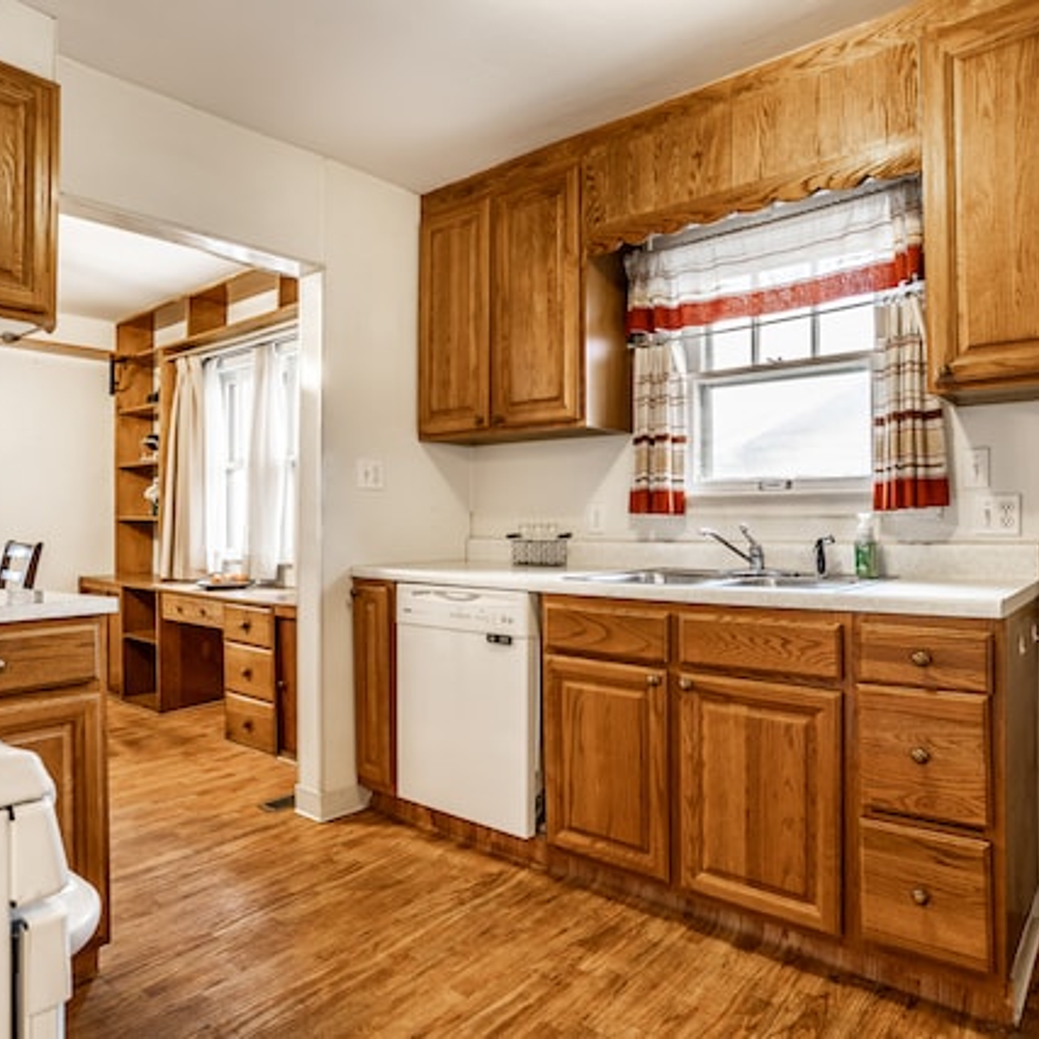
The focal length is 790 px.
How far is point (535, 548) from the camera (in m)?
3.113
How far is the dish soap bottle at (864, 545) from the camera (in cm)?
235.9
